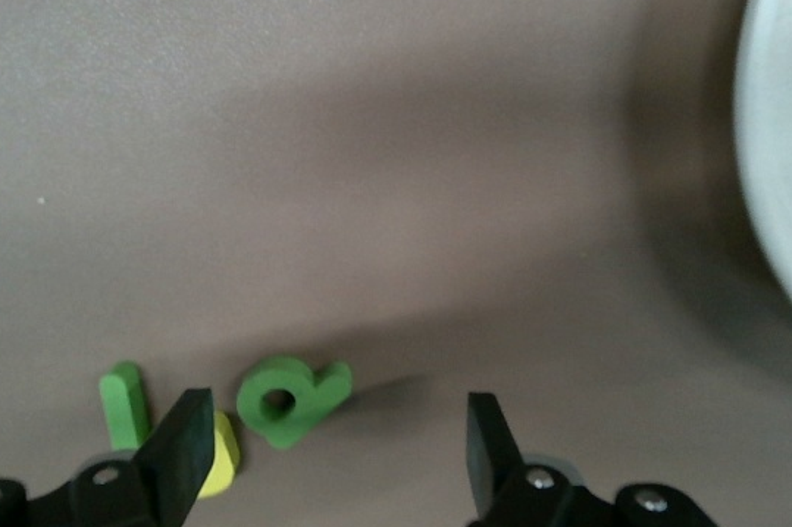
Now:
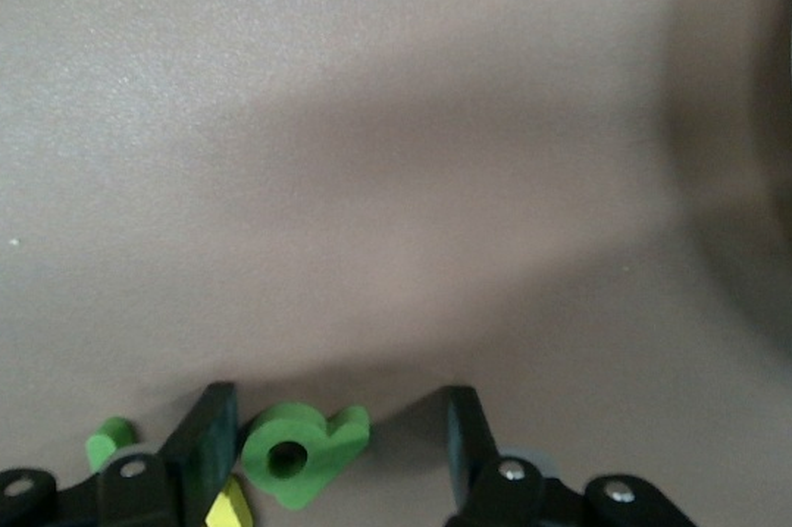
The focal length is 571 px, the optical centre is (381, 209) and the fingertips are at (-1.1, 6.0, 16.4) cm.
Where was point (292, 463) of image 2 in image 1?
[282, 408]
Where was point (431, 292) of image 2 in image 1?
[414, 266]
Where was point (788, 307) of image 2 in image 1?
[718, 291]
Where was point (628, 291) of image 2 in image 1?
[585, 273]
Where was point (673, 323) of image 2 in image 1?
[622, 303]
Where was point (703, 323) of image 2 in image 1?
[646, 303]
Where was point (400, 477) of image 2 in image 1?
[378, 426]
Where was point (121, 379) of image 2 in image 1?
[132, 327]
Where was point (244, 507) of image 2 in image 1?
[234, 442]
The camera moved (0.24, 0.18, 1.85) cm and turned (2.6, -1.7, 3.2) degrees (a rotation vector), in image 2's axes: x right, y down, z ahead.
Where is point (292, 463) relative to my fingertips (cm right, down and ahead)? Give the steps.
In image 1: (282, 408)
Lens distortion: small
Without the rotation = (282, 408) rotated by (-2.6, 1.7, -3.2) degrees = (310, 441)
Parallax in y = 441 - 463 = -22 px
Pixels from centre = 441 - 209 = 232 px
Depth = (focal length · move down - pixels from centre · move ahead) / parallax = (571 · 0.18 - 232 · 1.85) / (-22) = (102.78 - 429.2) / (-22) = -326.42 / (-22) = 14.8 cm
Right of the camera = (x - centre x) · depth / focal length = (292 - 381) · 14.8 / 571 = -2.3 cm
Down from the camera = (y - centre y) · depth / focal length = (463 - 209) · 14.8 / 571 = 6.6 cm
Offset = (right, down, depth) - fingertips = (-2.3, 6.6, 14.8) - (-1.1, 6.0, 16.4) = (-1.2, 0.6, -1.6) cm
Between the fingers? yes
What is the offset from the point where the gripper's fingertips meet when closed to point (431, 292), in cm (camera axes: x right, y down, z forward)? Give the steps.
In image 1: (414, 266)
Lens distortion: small
Without the rotation = (414, 266) rotated by (-2.6, 1.7, -3.2) degrees = (435, 290)
Parallax in x = 435 - 431 = 4 px, too small to triangulate
Depth ≈ 14.5 cm
Right of the camera = (x - centre x) · depth / focal length = (431 - 381) · 14.5 / 571 = 1.3 cm
Down from the camera = (y - centre y) · depth / focal length = (292 - 209) · 14.5 / 571 = 2.1 cm
Offset = (right, down, depth) - fingertips = (1.3, 2.1, 14.5) - (-1.1, 6.0, 16.4) = (2.4, -3.9, -1.9) cm
Between the fingers? no
